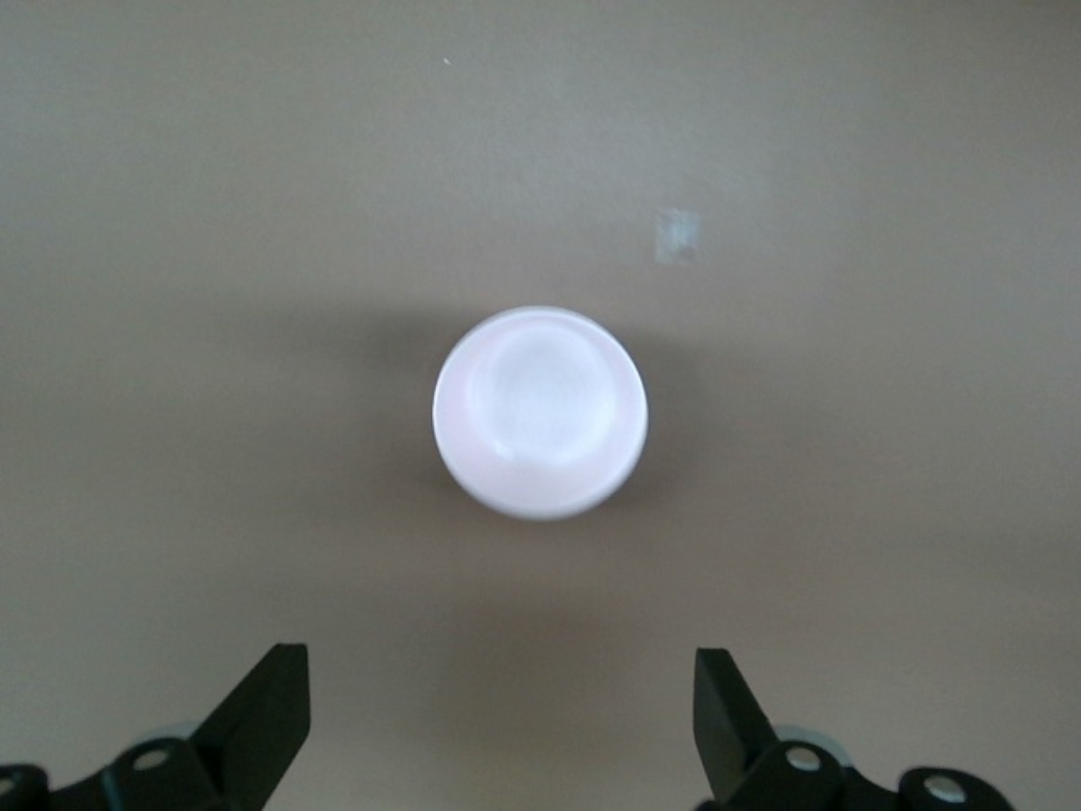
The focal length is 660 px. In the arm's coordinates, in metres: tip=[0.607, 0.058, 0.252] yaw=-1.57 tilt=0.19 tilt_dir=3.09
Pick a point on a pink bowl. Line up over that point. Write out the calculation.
Pink bowl: at (541, 411)
Spot straight below the gripper: (532, 403)
Offset right in the picture ~ 0.006 m
Offset up in the picture ~ -0.006 m
Picture right, in the arm's axes = (cos(yaw), sin(yaw)) = (cos(-1.57), sin(-1.57)) = (0.001, -1.000)
Picture up, in the arm's axes = (-sin(yaw), cos(yaw)) = (1.000, 0.001)
Move = offset right * picture right + offset up * picture up = 0.006 * (0.001, -1.000) + (-0.006) * (1.000, 0.001) = (-0.006, -0.006) m
New position = tip + move = (0.607, 0.058) + (-0.006, -0.006) = (0.601, 0.052) m
Distance to move = sqrt((-0.006)**2 + (-0.006)**2) = 0.008 m
Lined up before the move (within 0.02 m)? 0.008 < 0.02, so yes
